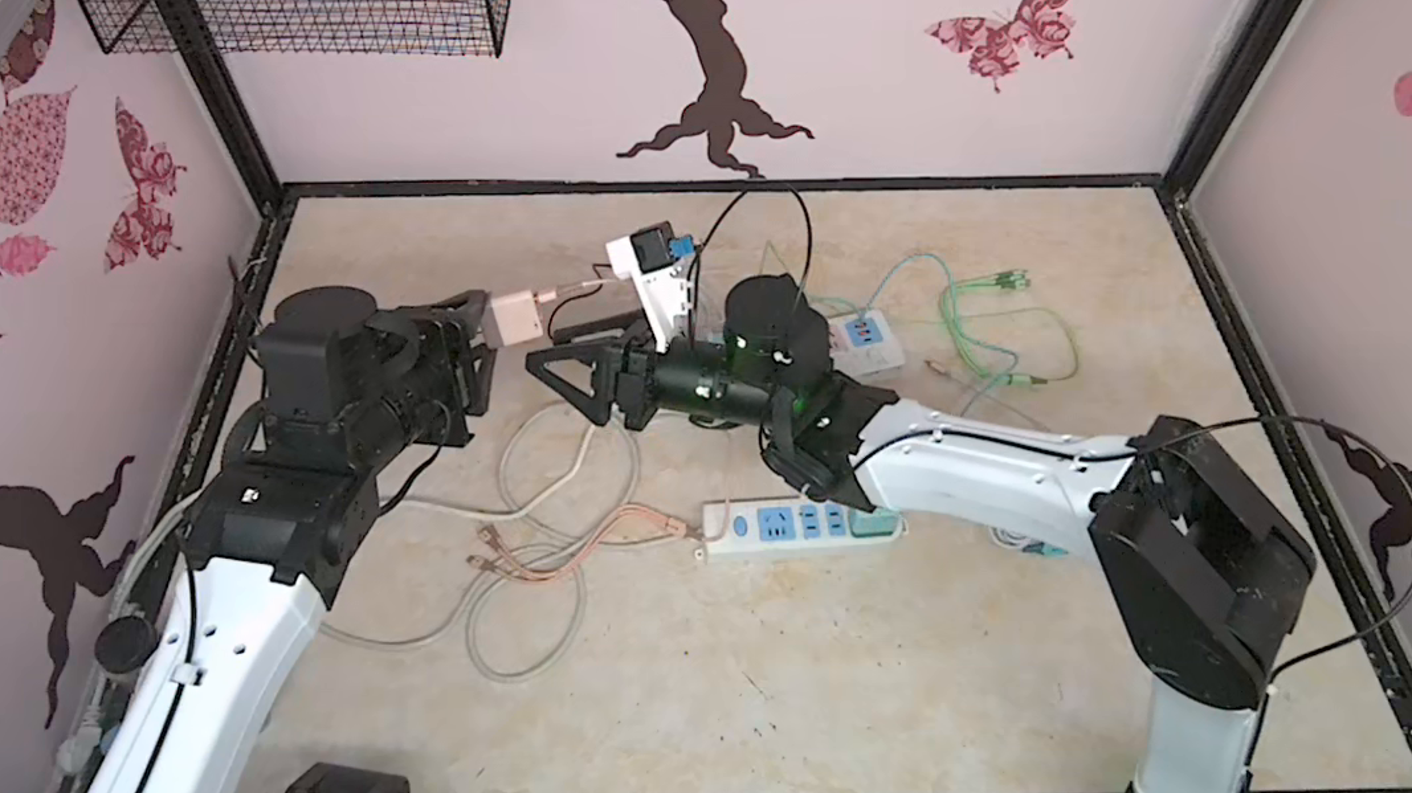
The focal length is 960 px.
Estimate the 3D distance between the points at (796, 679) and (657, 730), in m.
0.130
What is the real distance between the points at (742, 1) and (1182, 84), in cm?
57.1
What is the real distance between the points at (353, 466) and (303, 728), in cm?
41.6
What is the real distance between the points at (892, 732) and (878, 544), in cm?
16.0
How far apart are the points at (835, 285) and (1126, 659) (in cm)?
48.8
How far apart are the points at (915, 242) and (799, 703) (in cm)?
56.6
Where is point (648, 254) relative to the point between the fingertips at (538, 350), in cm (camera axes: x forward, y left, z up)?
-5.0, -8.9, 7.4
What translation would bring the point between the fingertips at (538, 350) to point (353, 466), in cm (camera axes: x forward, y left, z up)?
-20.7, 7.5, -5.1
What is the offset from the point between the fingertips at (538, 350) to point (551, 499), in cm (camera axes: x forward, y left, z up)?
19.5, 1.7, -16.4
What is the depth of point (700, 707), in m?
0.836
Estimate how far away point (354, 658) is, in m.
0.867
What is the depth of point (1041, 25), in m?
1.133
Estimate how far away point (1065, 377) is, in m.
1.049
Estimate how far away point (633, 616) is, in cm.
88.8
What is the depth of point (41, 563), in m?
0.836
